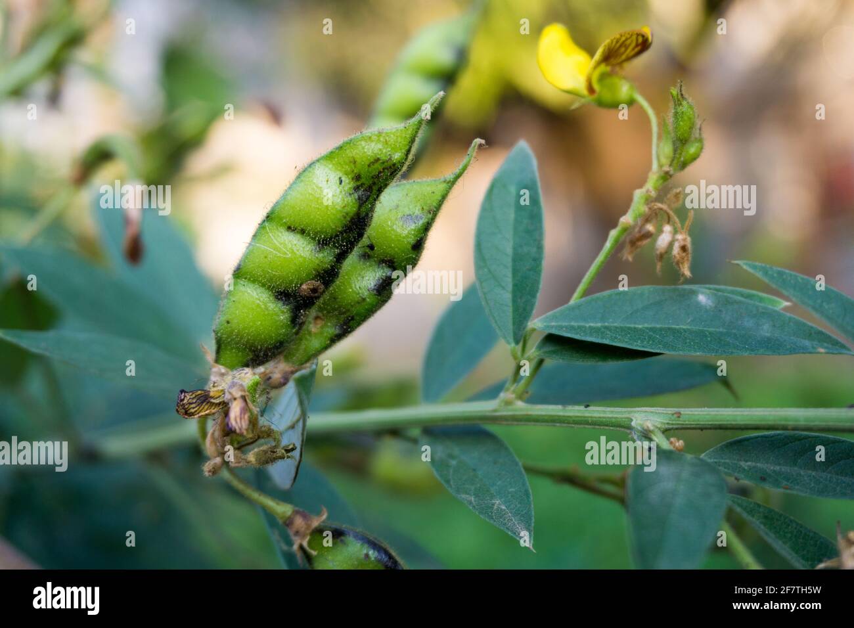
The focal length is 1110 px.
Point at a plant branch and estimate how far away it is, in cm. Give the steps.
Pixel: (580, 480)
Endpoints: (521, 464), (622, 492)
Span in pixels = √((622 - 521)² + (492 - 464)²) = 105 px
True span ≈ 2.1 cm
Distance from the camera = focal length · true span / span in pixels = 1110 · 2.1 / 105 = 22.2 cm
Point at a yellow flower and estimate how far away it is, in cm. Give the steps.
Pixel: (581, 63)
Endpoints: (540, 66), (651, 44)
Span in pixels = √((651 - 540)² + (66 - 44)²) = 113 px
True span ≈ 2.1 cm
Distance from the camera = focal length · true span / span in pixels = 1110 · 2.1 / 113 = 20.6 cm
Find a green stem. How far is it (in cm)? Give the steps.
Pixel: (615, 233)
Endpoints: (517, 397), (656, 118)
Span in pixels = √((656 - 517)² + (397 - 118)²) = 312 px
True span ≈ 5.4 cm
Distance from the camera = focal length · true span / span in pixels = 1110 · 5.4 / 312 = 19.2 cm
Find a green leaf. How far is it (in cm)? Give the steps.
Pixel: (612, 381)
Endpoints: (475, 397), (723, 378)
Span in pixels = √((723 - 475)² + (397 - 378)²) = 249 px
True span ≈ 5.0 cm
Distance from the camera = focal length · true span / span in pixels = 1110 · 5.0 / 249 = 22.3 cm
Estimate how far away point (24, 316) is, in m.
0.278
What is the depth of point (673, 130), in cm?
19.1
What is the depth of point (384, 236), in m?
0.193
